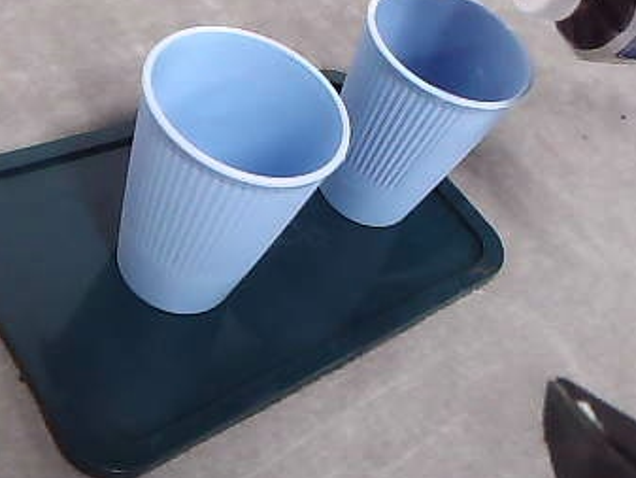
Question: Distance of the spot at column 351, row 308 relative to the spot at column 180, row 19 in centimeters? A rough figure will do. Use a full sentence.
Answer: The estimated distance from the spot at column 351, row 308 to the spot at column 180, row 19 is 21 centimeters.

Question: is the spot at column 180, row 19 nearer to camera compared to the spot at column 31, row 206
Answer: No

Question: am i right that the spot at column 253, row 165 is further from camera than the spot at column 31, row 471
Answer: Yes

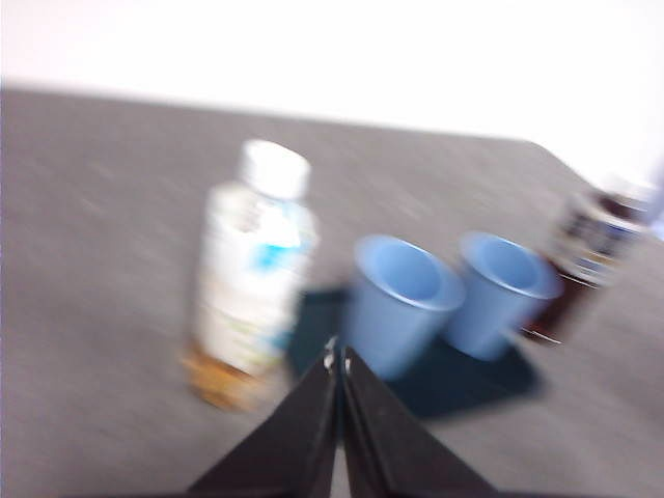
Question: Distance of the spot at column 146, row 382 relative to the spot at column 135, row 289 in centimeters? A rough figure will do. Use a full sentence.
Answer: The estimated distance from the spot at column 146, row 382 to the spot at column 135, row 289 is 10 centimeters.

Question: is the spot at column 29, row 99 nearer to camera compared to the spot at column 146, row 382
Answer: No

Question: am i right that the spot at column 282, row 298 is further from camera than the spot at column 585, row 242
Answer: No

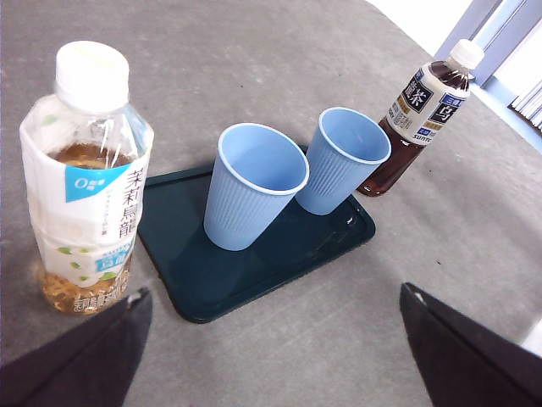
Question: Distance of the spot at column 69, row 167 relative to the spot at column 204, row 118 in centimeters? A rough figure will do. Use a full sentence.
Answer: The estimated distance from the spot at column 69, row 167 to the spot at column 204, row 118 is 33 centimeters.

Question: is the spot at column 461, row 201 nearer to camera compared to the spot at column 204, row 118
Answer: No

Question: am i right that the spot at column 69, row 167 is further from camera than the spot at column 304, row 341
Answer: No

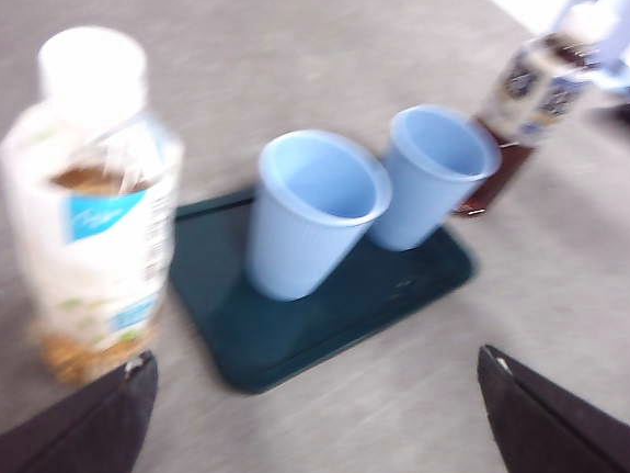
Question: Distance of the spot at column 19, row 358 relative to the spot at column 54, row 263 in centimeters? A rough figure will do. Use a full sentence.
Answer: The estimated distance from the spot at column 19, row 358 to the spot at column 54, row 263 is 13 centimeters.

Question: is the spot at column 19, row 358 nearer to camera compared to the spot at column 54, row 263
Answer: No

Question: am i right that the spot at column 490, row 368 is further from camera than the spot at column 415, row 261
Answer: No

